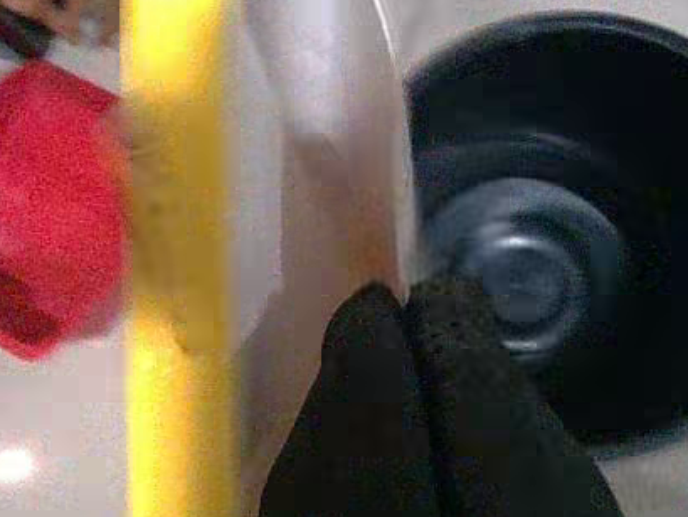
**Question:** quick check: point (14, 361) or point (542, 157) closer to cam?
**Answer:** point (542, 157)

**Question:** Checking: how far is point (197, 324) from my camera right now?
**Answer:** about 76 millimetres

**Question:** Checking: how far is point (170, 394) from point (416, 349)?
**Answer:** about 28 millimetres

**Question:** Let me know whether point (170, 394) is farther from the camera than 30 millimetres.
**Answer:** yes

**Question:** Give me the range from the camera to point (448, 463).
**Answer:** about 63 millimetres

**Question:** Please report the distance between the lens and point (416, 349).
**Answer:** about 76 millimetres

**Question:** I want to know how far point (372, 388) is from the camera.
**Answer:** about 68 millimetres

